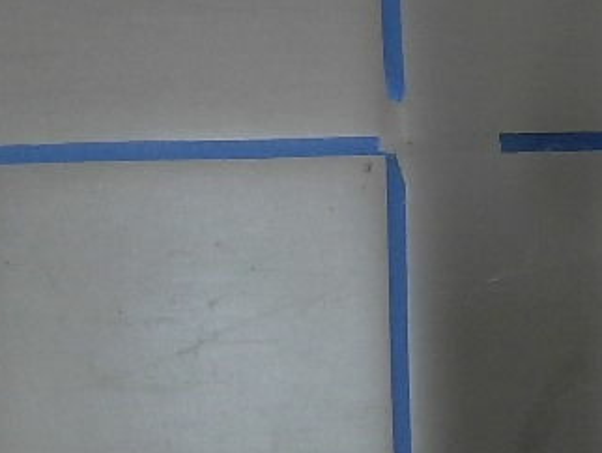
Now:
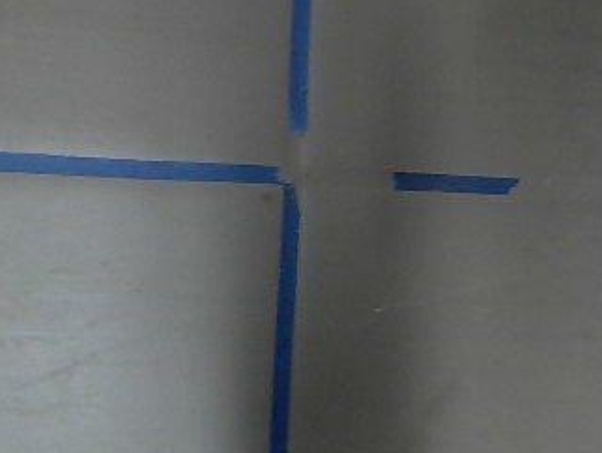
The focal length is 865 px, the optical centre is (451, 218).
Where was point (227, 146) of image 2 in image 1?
[326, 120]
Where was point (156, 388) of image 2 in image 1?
[276, 365]
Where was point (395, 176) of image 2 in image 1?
[500, 138]
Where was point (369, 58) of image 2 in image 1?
[464, 16]
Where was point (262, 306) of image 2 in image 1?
[374, 280]
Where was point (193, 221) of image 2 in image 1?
[299, 198]
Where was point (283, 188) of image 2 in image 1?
[385, 158]
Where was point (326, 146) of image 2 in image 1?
[426, 112]
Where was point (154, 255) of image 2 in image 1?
[264, 234]
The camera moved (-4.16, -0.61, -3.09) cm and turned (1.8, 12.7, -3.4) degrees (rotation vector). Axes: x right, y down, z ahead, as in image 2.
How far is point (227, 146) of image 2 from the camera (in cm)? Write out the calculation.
Same point in image 1: (326, 120)
Lens distortion: small
Without the rotation = (326, 120) rotated by (-1.8, -12.7, 3.4) degrees = (127, 129)
Shift in x = 127 - 227 = -100 px
Pixels from centre = 127 - 451 = -324 px
Depth = (focal length × move right - pixels from centre × move ahead) / shift = (865 × (-4.16) - (-324) × (-3.09)) / (-100) = (-3598.4 - 1001.16) / (-100) = -4599.56 / (-100) = 46.0 cm
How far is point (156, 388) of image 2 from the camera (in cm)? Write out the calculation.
Same point in image 1: (276, 365)
Lens distortion: small
Without the rotation = (276, 365) rotated by (-1.8, -12.7, 3.4) degrees = (51, 388)
Shift in x = 51 - 156 = -105 px
Pixels from centre = 51 - 451 = -400 px
Depth = (focal length × move right - pixels from centre × move ahead) / shift = (865 × (-4.16) - (-400) × (-3.09)) / (-105) = (-3598.4 - 1236) / (-105) = -4834.4 / (-105) = 46.0 cm
